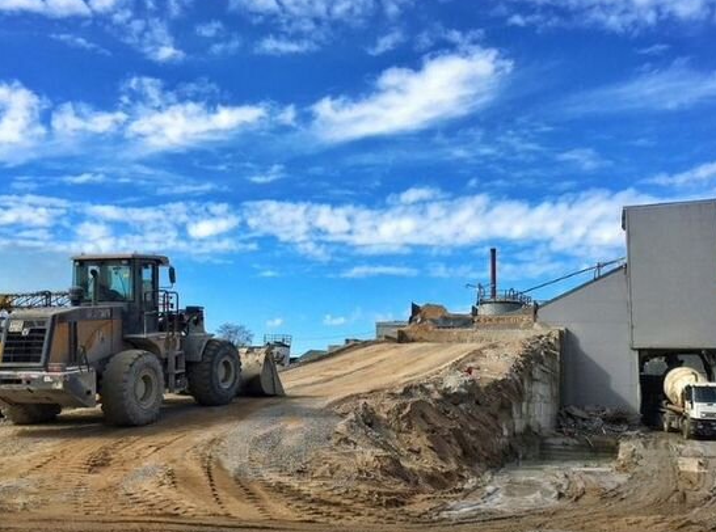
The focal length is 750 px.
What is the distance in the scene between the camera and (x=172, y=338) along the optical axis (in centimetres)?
1659

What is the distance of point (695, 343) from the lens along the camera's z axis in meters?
36.3

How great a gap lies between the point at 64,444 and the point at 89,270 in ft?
13.3

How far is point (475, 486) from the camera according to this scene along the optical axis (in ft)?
47.0

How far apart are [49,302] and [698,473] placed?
49.6 ft

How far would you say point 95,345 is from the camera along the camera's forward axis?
14794 mm

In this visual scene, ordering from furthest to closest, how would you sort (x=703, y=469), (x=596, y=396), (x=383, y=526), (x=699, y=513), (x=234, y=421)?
1. (x=596, y=396)
2. (x=703, y=469)
3. (x=234, y=421)
4. (x=699, y=513)
5. (x=383, y=526)

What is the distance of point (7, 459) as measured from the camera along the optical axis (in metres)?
12.4

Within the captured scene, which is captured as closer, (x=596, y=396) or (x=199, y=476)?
(x=199, y=476)

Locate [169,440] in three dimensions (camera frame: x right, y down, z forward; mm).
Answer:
(-3319, 3093, 13420)

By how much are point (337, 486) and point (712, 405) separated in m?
21.2

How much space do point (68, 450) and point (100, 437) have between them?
93cm

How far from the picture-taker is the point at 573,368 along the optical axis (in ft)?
125

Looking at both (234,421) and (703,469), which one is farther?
(703,469)

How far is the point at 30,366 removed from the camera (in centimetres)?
1374

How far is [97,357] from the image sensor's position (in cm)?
1486

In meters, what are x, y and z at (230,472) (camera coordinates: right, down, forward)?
(-2.02, 3.27, 12.00)

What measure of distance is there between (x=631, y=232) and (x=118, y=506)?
32.9 metres

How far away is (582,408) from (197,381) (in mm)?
25455

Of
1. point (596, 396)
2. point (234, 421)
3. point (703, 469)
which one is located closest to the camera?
point (234, 421)

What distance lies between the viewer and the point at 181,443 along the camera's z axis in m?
13.3

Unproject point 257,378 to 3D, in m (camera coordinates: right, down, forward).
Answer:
(-2.57, 2.88, 19.40)

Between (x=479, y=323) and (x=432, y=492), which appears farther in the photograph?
(x=479, y=323)
